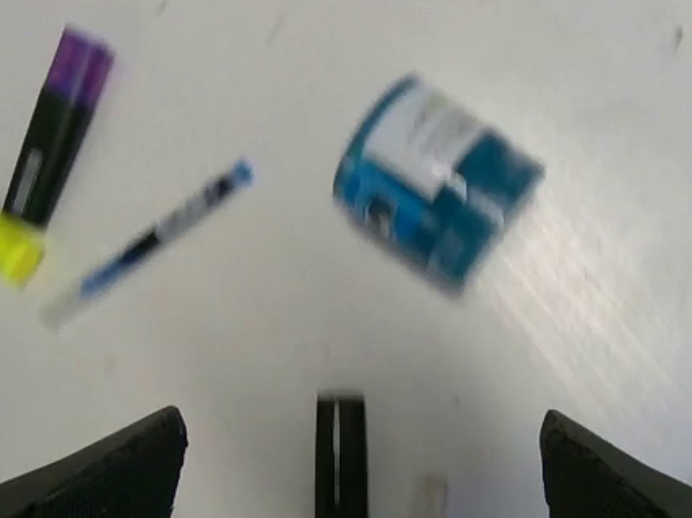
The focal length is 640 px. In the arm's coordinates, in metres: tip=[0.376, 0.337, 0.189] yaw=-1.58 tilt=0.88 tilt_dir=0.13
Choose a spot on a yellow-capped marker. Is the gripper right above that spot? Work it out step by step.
Yellow-capped marker: pixel (2, 241)
Where the gripper would land: (429, 379)
Gap right in the image ≈ -0.226 m
Gap up in the image ≈ 0.069 m
Image right, in the arm's axes = (cos(yaw), sin(yaw)) = (cos(-1.58), sin(-1.58)) = (-0.009, -1.000)
Image up, in the arm's axes = (-sin(yaw), cos(yaw)) = (1.000, -0.009)
Move = gap right × image right + gap up × image up = -0.226 × (-0.009, -1.000) + 0.069 × (1.000, -0.009) = (0.071, 0.225) m
Goal = tip + move = (0.376, 0.337) + (0.071, 0.225) = (0.447, 0.562) m
Distance to move = √(0.071² + 0.225²) = 0.236 m
Lined up (within 0.02 m)? 0.236 ≥ 0.02, so no
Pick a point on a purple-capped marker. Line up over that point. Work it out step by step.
Purple-capped marker: pixel (82, 62)
Where the gripper would land: (429, 379)
Gap right in the image ≈ -0.176 m
Gap up in the image ≈ 0.158 m
Image right, in the arm's axes = (cos(yaw), sin(yaw)) = (cos(-1.58), sin(-1.58)) = (-0.009, -1.000)
Image up, in the arm's axes = (-sin(yaw), cos(yaw)) = (1.000, -0.009)
Move = gap right × image right + gap up × image up = -0.176 × (-0.009, -1.000) + 0.158 × (1.000, -0.009) = (0.160, 0.175) m
Goal = tip + move = (0.376, 0.337) + (0.160, 0.175) = (0.536, 0.512) m
Distance to move = √(0.160² + 0.175²) = 0.237 m
Lined up before the move (within 0.02 m)? 0.237 ≥ 0.02, so no
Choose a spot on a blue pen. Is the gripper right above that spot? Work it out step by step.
Blue pen: pixel (236, 179)
Where the gripper would land: (429, 379)
Gap right in the image ≈ -0.098 m
Gap up in the image ≈ 0.100 m
Image right, in the arm's axes = (cos(yaw), sin(yaw)) = (cos(-1.58), sin(-1.58)) = (-0.009, -1.000)
Image up, in the arm's axes = (-sin(yaw), cos(yaw)) = (1.000, -0.009)
Move = gap right × image right + gap up × image up = -0.098 × (-0.009, -1.000) + 0.100 × (1.000, -0.009) = (0.101, 0.097) m
Goal = tip + move = (0.376, 0.337) + (0.101, 0.097) = (0.477, 0.434) m
Distance to move = √(0.101² + 0.097²) = 0.140 m
Lined up (within 0.02 m)? 0.140 ≥ 0.02, so no
